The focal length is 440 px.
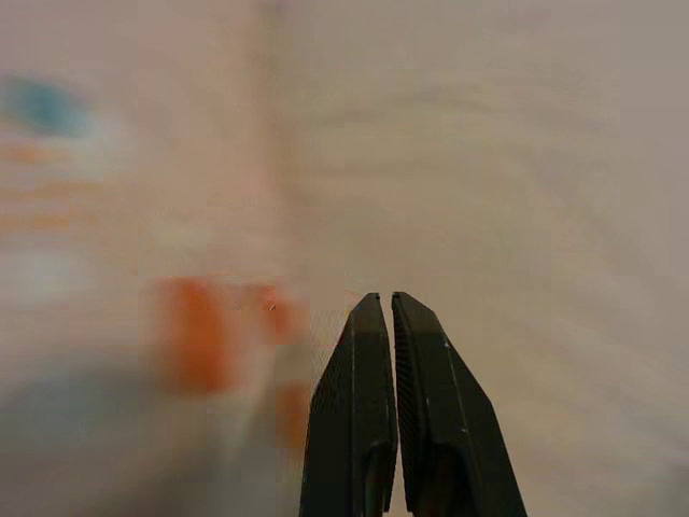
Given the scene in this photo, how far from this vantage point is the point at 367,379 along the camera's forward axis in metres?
0.078

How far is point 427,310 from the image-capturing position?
0.092 meters

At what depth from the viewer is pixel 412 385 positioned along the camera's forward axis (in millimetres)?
78

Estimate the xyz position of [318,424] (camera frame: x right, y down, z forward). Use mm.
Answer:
(-4, 28, 71)

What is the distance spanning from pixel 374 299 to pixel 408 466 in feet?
0.123

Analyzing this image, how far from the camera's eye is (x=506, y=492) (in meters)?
0.063

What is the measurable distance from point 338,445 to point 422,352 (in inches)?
0.90

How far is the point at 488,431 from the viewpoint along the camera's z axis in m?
0.070

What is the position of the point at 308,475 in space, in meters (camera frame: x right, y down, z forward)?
(-0.005, 0.033, 0.064)

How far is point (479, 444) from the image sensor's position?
0.067 m

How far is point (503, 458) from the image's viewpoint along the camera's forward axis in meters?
0.067

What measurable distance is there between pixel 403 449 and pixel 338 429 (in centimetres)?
2.0

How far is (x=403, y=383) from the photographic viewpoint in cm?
8.6

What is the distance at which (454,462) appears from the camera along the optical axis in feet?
0.219

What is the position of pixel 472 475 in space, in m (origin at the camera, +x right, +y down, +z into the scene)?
(0.019, 0.032, 0.063)

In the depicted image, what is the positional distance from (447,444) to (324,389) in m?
0.022
